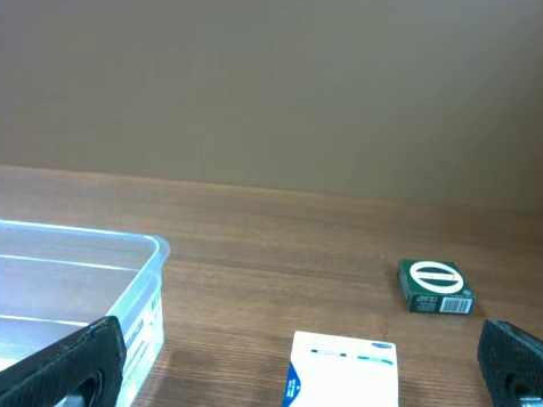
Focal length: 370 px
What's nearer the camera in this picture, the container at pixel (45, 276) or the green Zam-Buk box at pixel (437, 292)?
container
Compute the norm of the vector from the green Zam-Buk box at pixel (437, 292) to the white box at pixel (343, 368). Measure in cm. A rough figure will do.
16
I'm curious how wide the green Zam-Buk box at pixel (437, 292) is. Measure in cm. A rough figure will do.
7
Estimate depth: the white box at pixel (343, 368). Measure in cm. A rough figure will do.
26
